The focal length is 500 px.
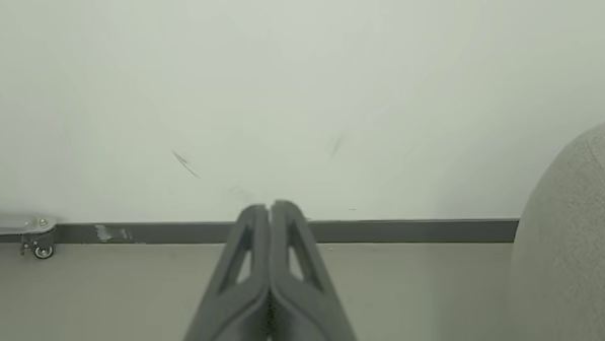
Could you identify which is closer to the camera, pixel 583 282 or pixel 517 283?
pixel 583 282

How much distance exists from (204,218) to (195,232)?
0.04 metres

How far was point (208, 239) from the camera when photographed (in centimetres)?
99.8

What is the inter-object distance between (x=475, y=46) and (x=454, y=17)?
53mm

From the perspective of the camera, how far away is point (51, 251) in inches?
39.71

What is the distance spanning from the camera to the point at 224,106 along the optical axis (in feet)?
2.83

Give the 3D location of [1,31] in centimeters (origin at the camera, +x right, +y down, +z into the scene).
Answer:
(-51.6, -24.0, 84.1)

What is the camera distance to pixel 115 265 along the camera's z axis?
95.7 centimetres

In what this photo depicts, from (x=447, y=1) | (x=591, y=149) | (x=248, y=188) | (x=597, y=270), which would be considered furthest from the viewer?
(x=248, y=188)

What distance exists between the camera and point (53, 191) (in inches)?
39.08

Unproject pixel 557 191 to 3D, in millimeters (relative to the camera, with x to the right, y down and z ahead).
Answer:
(246, 22, 516)

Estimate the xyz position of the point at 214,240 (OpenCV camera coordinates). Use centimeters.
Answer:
(-17.6, 13.7, 98.3)

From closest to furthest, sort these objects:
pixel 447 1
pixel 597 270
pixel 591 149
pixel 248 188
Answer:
pixel 597 270 < pixel 591 149 < pixel 447 1 < pixel 248 188

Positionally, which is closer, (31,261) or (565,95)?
(565,95)

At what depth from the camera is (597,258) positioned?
422mm

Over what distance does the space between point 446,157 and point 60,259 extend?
2.551 ft

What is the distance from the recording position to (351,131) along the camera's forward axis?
2.821ft

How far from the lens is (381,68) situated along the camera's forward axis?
80.5 cm

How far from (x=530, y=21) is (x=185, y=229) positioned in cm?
67.7

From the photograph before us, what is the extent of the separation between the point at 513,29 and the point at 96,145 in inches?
28.08

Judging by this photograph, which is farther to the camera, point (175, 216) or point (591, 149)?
point (175, 216)

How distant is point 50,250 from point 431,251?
0.78 metres

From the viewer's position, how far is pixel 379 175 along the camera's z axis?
89.5 cm
